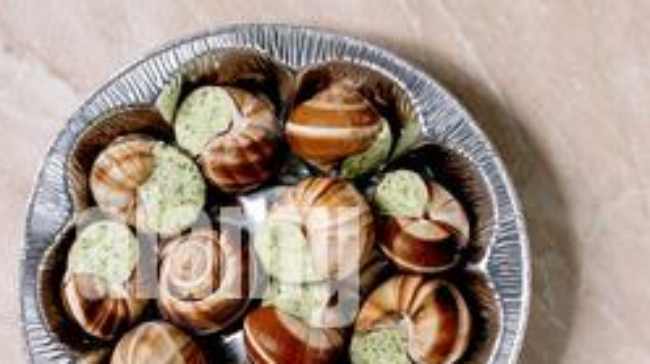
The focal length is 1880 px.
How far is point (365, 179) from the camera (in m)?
0.625
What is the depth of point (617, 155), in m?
0.643
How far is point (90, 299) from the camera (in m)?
0.610
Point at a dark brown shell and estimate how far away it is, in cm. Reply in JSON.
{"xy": [423, 318], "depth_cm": 60.3}
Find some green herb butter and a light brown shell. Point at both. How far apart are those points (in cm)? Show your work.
Green herb butter: at (171, 192), depth ≈ 61.8 cm
Light brown shell: at (205, 281), depth ≈ 60.6 cm
Difference across the image ≈ 3.1 cm
Depth difference = 61.8 - 60.6 = 1.2 cm
Total distance = √(difference across the image² + depth difference²) = √(3.1² + 1.2²) = 3.3 cm
